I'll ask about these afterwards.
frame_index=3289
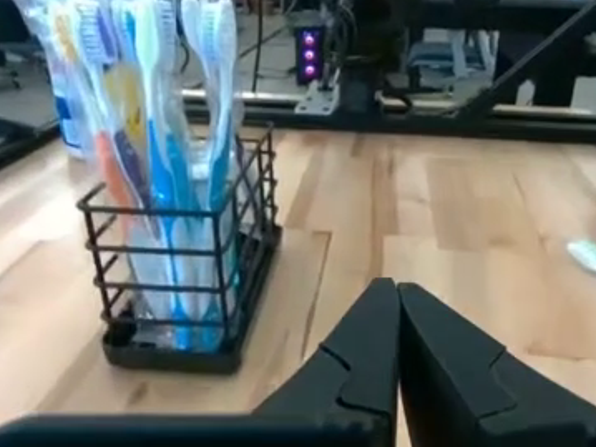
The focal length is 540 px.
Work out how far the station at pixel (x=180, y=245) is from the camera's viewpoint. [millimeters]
about 282 mm
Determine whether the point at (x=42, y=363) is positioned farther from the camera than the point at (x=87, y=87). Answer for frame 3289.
yes
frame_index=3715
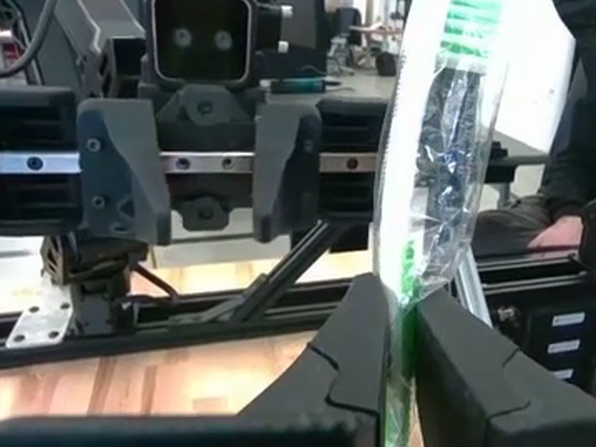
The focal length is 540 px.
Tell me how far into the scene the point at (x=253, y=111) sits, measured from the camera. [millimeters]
about 248 mm
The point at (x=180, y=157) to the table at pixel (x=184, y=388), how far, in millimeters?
about 321 mm
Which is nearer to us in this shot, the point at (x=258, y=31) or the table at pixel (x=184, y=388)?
the point at (x=258, y=31)
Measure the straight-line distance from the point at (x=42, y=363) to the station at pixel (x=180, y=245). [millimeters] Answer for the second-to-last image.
about 120 mm
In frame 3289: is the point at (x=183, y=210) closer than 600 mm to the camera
yes
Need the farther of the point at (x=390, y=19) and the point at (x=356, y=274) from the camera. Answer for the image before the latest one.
the point at (x=390, y=19)
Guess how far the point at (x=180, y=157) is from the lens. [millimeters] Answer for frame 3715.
about 242 mm
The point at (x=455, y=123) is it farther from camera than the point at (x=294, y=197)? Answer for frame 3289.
yes
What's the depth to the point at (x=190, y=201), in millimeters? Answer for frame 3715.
about 258 mm
